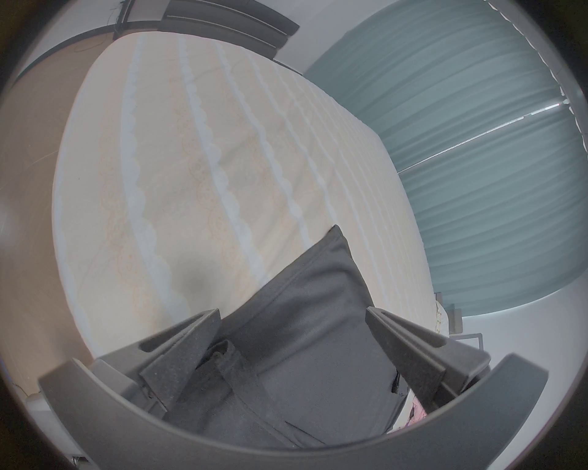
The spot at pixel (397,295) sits 0.366 m from the camera.
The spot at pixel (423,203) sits 1.181 m from the camera.
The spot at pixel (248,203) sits 0.155 m from the camera.
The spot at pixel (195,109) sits 0.132 m from the camera.
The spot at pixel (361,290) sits 0.233 m from the camera.
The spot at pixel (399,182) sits 0.943 m from the camera.
